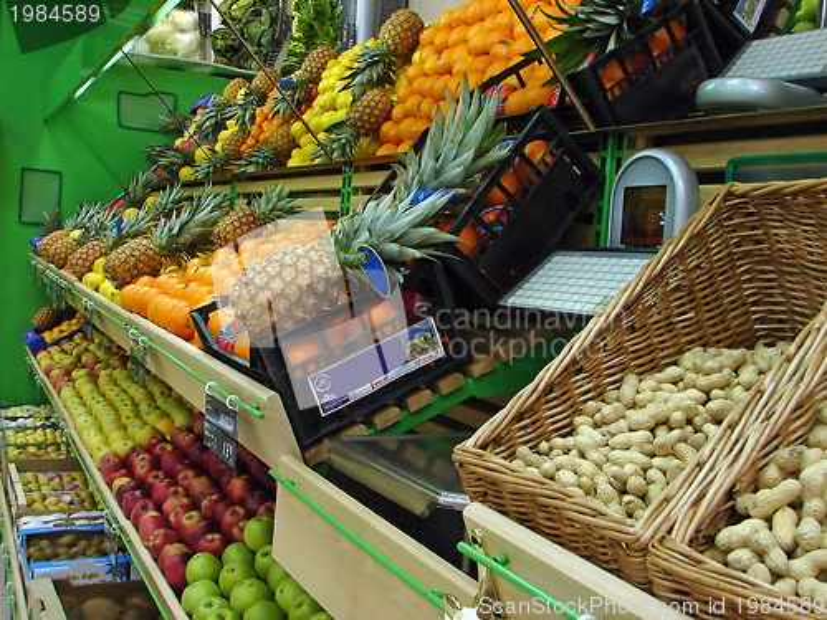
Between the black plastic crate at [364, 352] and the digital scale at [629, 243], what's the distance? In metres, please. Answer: 0.535 m
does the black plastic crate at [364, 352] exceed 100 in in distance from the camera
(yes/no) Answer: No
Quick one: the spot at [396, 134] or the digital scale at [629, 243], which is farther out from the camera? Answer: The spot at [396, 134]
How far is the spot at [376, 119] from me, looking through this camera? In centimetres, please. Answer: 298.8 cm
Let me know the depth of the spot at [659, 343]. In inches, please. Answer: 67.4 in
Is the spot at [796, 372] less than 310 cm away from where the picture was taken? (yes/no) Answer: Yes
